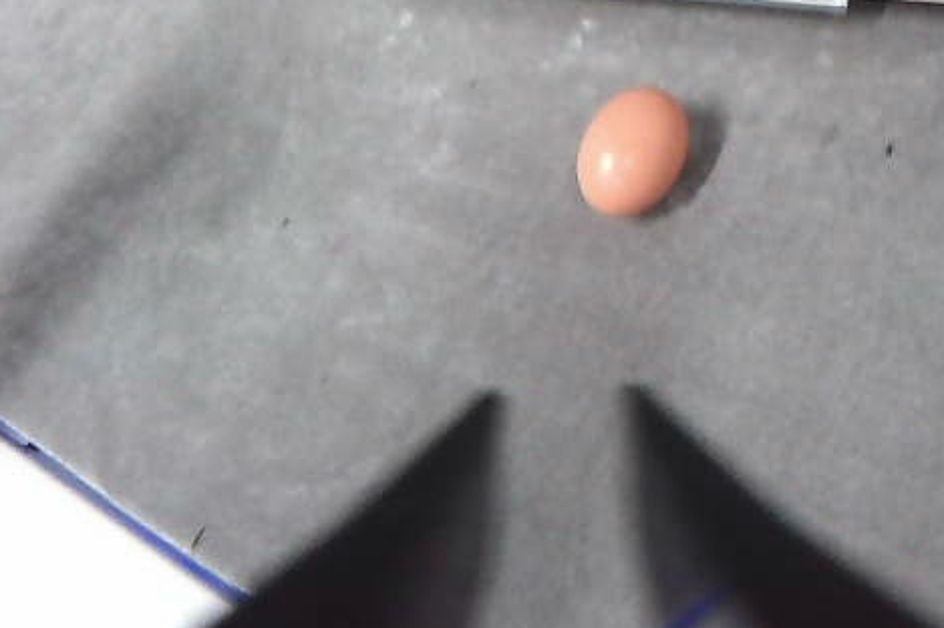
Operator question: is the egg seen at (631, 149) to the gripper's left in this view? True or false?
False.
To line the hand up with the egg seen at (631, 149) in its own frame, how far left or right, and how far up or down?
Right: 0.028 metres; down: 0.041 metres.
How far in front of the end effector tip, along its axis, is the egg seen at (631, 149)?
0.241 metres.
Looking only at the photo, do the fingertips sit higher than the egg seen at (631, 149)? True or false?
False.
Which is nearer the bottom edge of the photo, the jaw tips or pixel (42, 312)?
The jaw tips.
